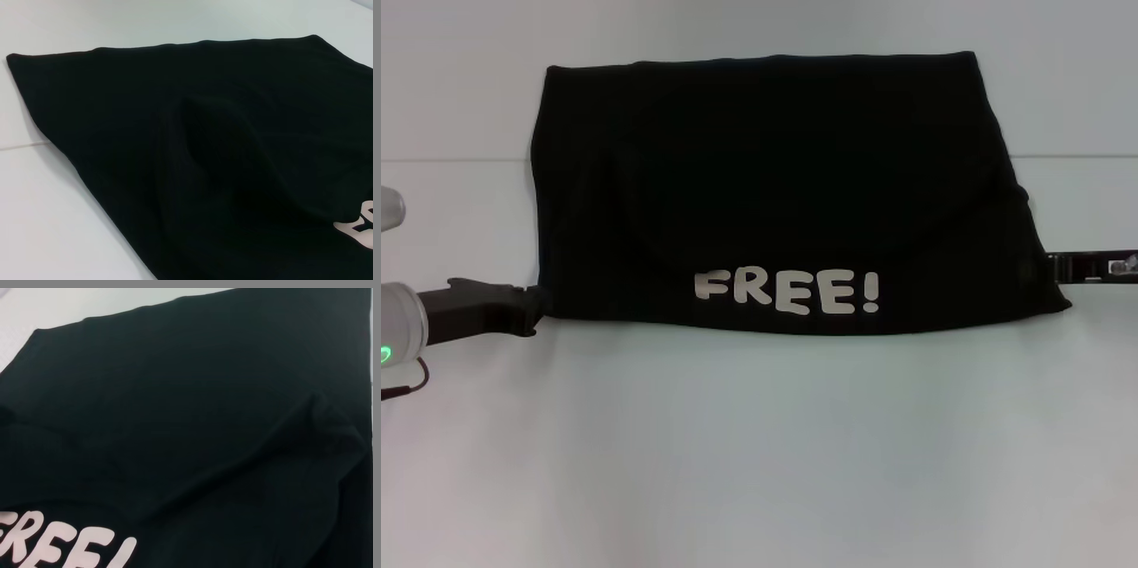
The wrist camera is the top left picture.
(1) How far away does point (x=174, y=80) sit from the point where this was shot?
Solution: Depth: 429mm.
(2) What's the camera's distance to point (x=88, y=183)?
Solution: Depth: 287mm.
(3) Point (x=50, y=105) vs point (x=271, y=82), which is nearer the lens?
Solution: Looks like point (x=50, y=105).
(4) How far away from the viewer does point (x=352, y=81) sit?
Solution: 513mm from the camera.
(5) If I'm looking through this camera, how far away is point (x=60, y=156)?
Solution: Estimated at 307mm.
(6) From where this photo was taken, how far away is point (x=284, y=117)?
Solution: Close to 419mm.
